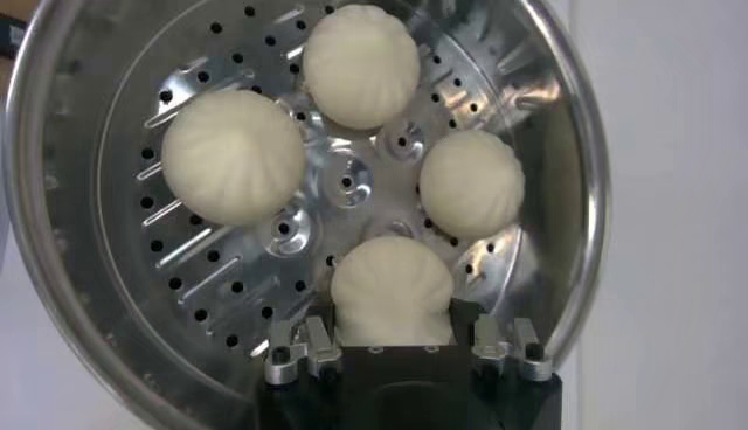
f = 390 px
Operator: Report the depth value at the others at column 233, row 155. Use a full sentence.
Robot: From the lens, the others at column 233, row 155 is about 18.7 cm away.
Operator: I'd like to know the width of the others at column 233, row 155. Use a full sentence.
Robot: The real-world width of the others at column 233, row 155 is close to 6.8 cm.
